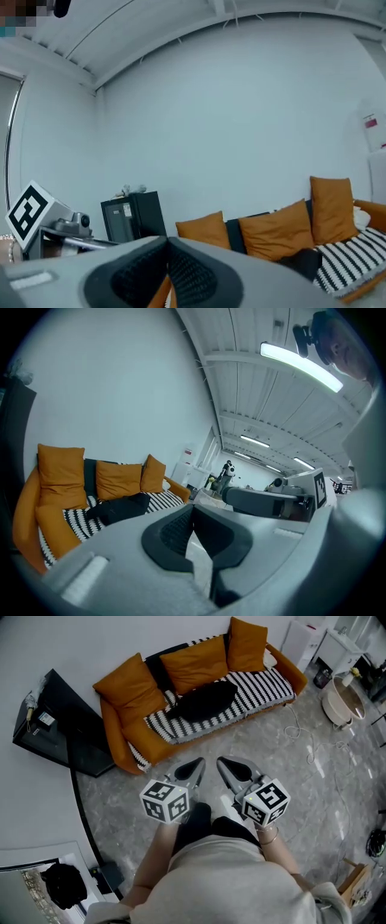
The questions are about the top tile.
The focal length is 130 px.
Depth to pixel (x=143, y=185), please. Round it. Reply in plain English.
About 41 inches.

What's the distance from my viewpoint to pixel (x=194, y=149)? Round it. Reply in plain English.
Maybe 48 inches.

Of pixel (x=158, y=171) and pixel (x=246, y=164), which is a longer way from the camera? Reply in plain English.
Pixel (x=158, y=171) is the more distant one.

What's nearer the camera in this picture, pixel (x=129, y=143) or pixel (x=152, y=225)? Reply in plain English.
I'd say pixel (x=152, y=225).

